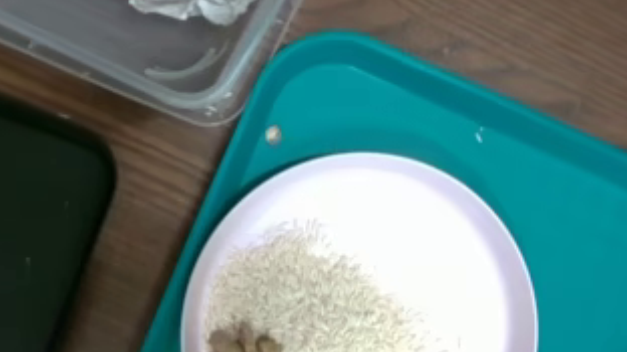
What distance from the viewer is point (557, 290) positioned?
374 millimetres

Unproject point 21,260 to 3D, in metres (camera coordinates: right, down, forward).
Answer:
(-0.152, 0.044, 0.329)

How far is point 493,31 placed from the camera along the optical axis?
37.6 cm

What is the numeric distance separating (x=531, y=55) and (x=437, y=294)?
14.6cm

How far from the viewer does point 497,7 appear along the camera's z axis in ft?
1.24

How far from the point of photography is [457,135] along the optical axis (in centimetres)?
36.7

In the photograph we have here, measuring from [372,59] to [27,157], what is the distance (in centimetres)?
18.9

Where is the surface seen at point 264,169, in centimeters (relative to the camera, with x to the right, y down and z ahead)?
(-2.7, -0.3, 34.9)

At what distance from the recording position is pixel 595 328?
14.84 inches

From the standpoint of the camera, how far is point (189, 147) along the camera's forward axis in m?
0.35

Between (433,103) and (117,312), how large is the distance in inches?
8.06

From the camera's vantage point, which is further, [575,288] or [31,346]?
[575,288]

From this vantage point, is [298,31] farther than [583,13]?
No

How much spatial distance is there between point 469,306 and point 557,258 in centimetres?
6.0

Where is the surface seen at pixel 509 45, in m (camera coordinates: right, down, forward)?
(0.111, -0.074, 0.378)

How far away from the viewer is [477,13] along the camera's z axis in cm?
37.5

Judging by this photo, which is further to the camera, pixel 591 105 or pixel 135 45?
pixel 591 105

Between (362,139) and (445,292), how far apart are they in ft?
0.31

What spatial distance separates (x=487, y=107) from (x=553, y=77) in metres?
0.05

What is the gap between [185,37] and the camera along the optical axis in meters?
0.34

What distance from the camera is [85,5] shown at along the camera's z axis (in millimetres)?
339
